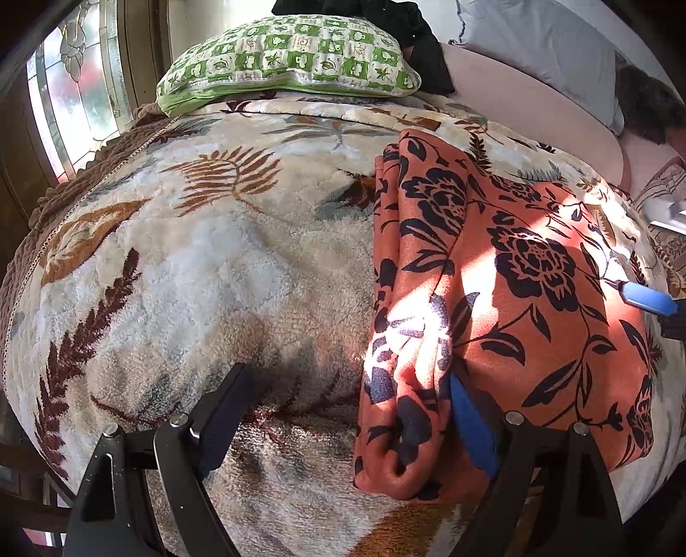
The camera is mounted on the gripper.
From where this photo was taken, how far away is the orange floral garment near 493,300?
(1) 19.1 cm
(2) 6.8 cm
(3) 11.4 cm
3
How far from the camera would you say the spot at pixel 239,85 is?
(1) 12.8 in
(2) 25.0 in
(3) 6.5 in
1
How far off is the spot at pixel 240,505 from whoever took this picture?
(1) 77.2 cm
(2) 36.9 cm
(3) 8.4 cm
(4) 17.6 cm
3
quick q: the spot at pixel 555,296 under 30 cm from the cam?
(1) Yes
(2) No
1
